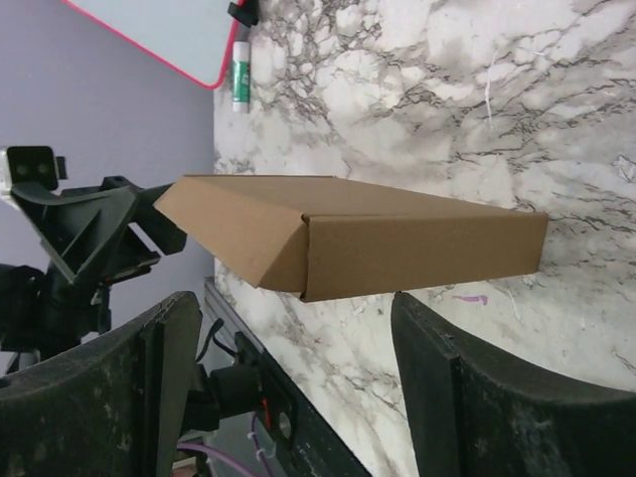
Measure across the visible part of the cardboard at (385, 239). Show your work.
True span ≈ 16.5 cm
Endpoints: (194, 237), (543, 242)
Span in the image = √((543 − 194)² + (242 − 237)²) = 349 px
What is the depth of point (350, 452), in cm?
39.6
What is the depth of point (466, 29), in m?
0.243
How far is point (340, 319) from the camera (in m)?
0.393
